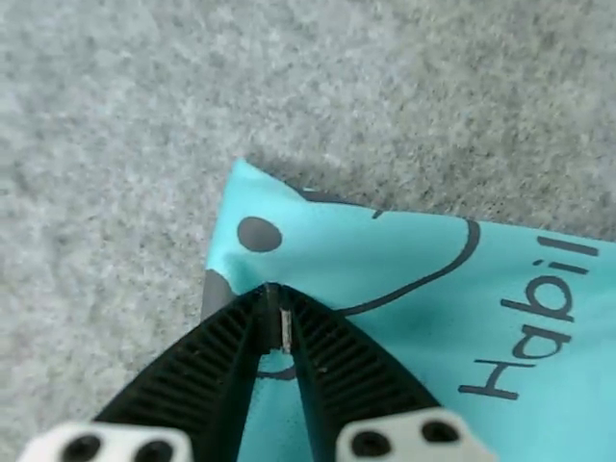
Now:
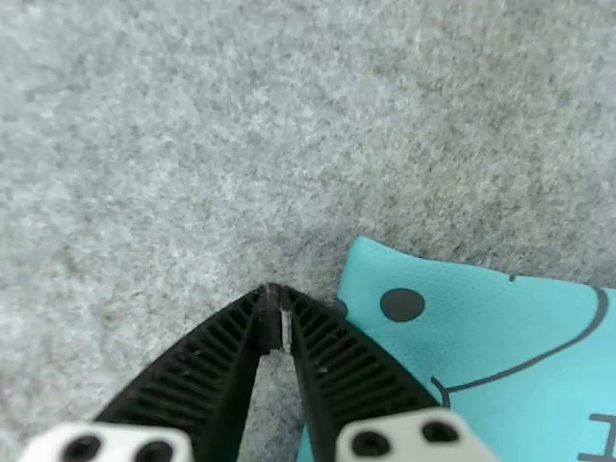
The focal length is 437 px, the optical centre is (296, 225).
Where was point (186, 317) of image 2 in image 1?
[141, 245]
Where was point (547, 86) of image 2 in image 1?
[531, 26]
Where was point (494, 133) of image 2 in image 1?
[471, 73]
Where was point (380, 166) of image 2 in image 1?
[349, 101]
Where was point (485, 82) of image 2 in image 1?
[465, 17]
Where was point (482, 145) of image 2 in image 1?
[458, 85]
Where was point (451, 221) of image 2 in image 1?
[421, 165]
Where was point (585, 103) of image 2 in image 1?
[570, 48]
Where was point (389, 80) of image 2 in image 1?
[363, 7]
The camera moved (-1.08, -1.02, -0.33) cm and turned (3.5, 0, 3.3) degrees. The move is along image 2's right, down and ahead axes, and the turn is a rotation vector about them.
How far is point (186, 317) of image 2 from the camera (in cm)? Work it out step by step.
In image 1: (141, 245)
Lens distortion: small
With the camera's turn undone = (141, 245) rotated by (-3.5, 0, -3.3) degrees = (142, 281)
Parallax in x = 142 - 186 = -44 px
Pixels from centre = 142 - 296 = -154 px
Depth = (focal length * move right - pixels from centre * move ahead) / parallax = (437 * (-1.08) - (-154) * (-0.33)) / (-44) = (-471.96 - 50.82) / (-44) = -522.78 / (-44) = 11.9 cm
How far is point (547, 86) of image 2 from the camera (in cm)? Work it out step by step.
In image 1: (531, 26)
Lens distortion: small
With the camera's turn undone = (531, 26) rotated by (-3.5, 0, -3.3) degrees = (514, 45)
Parallax in y = 45 - 86 = -41 px
Pixels from centre = 45 - 225 = -180 px
Depth = (focal length * move down - pixels from centre * move ahead) / parallax = (437 * (-1.02) - (-180) * (-0.33)) / (-41) = (-445.74 - 59.4) / (-41) = -505.14 / (-41) = 12.3 cm
